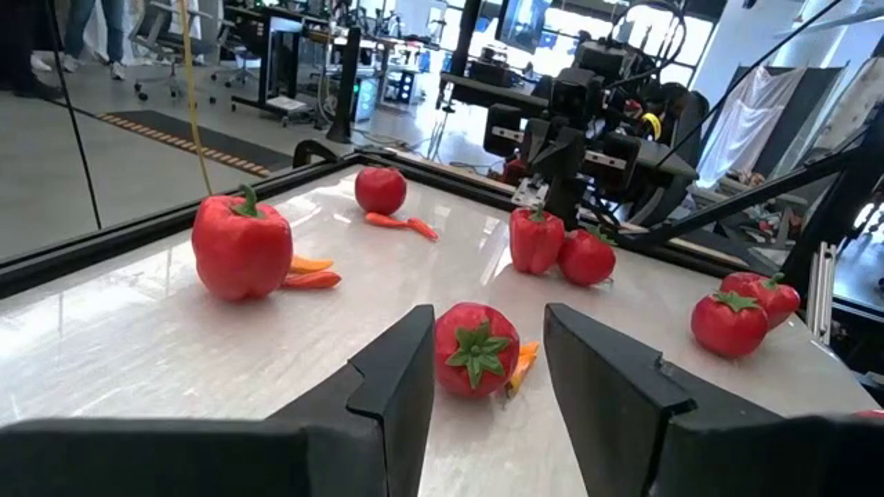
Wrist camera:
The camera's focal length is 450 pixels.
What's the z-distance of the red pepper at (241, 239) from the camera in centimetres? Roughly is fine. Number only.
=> 33
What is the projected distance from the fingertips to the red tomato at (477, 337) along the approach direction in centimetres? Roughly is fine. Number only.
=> 17
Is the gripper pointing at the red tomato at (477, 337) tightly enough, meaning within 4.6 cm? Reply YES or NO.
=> NO
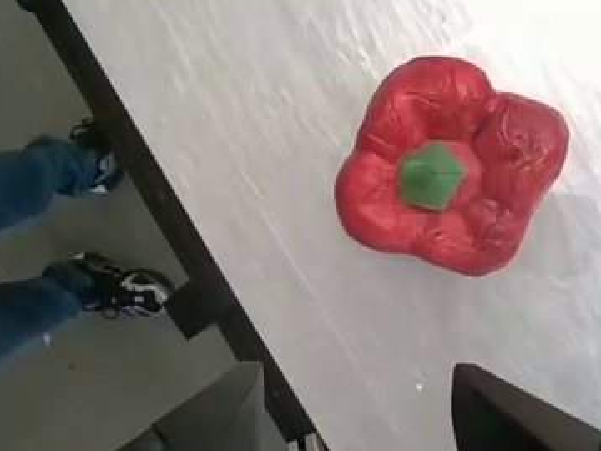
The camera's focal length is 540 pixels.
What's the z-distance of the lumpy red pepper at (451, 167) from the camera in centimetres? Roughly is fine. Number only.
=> 17
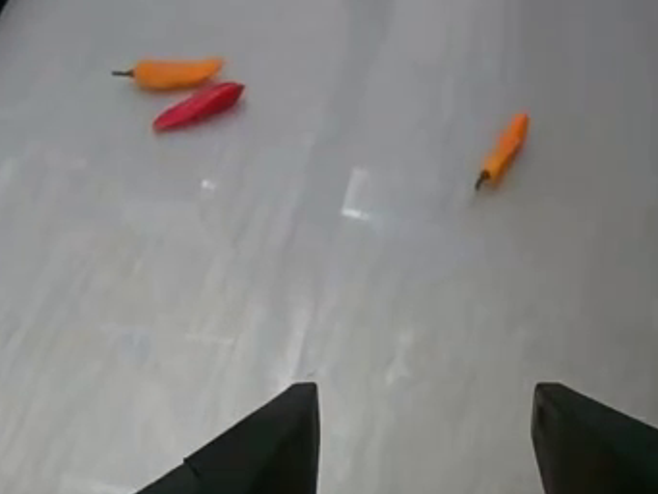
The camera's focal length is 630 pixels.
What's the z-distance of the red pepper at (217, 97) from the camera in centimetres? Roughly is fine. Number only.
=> 38
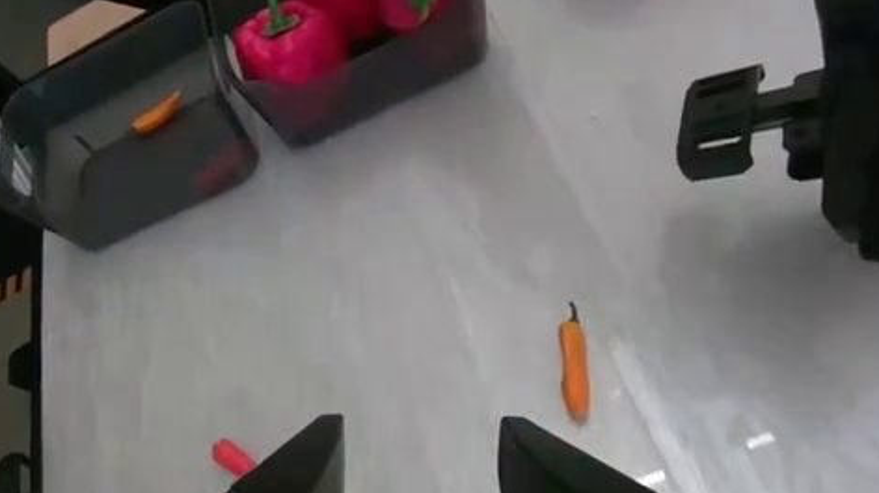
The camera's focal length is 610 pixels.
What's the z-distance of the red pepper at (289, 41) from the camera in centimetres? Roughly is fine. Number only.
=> 42
